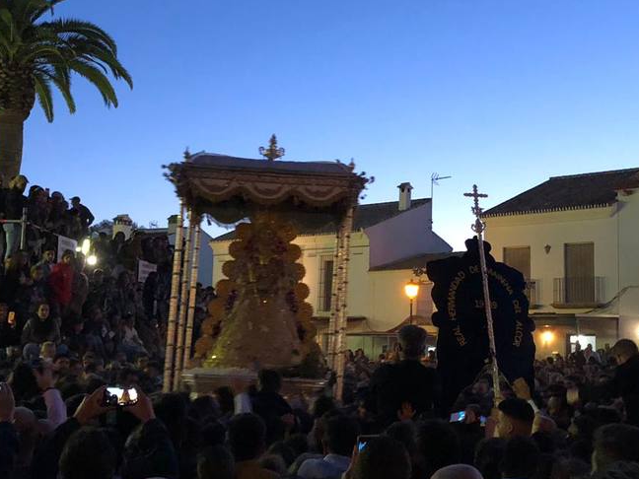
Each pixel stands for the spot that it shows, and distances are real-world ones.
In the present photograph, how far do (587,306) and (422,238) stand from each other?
1110 centimetres

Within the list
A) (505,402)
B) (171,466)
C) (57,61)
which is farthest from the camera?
(57,61)

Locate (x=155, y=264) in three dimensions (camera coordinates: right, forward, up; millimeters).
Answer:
(-4200, 22393, -643)

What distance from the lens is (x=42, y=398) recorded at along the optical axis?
6.86m

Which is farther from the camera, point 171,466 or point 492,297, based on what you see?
point 492,297

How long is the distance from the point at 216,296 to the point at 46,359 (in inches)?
268

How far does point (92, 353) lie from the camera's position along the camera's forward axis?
15.7m

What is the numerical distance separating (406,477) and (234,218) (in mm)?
12156

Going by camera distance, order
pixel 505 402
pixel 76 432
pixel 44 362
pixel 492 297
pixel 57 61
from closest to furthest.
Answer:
pixel 76 432 < pixel 505 402 < pixel 44 362 < pixel 492 297 < pixel 57 61

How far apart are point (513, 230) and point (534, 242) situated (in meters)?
1.04

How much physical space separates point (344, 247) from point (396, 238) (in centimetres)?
2533

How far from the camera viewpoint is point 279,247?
15.2 meters

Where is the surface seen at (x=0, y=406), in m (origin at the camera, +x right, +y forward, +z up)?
(-1.53, 4.23, -0.80)

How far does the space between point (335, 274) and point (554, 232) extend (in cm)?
2082

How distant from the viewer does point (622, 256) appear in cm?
3129

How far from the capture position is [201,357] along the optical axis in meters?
15.2

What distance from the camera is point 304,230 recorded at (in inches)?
616

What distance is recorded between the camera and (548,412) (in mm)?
8503

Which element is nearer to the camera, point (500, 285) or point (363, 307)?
point (500, 285)

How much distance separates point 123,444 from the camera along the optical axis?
18.3ft

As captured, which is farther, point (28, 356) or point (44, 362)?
point (28, 356)

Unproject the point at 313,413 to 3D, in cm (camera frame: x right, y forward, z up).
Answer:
(-5, 773, -155)

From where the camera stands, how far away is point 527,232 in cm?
3361
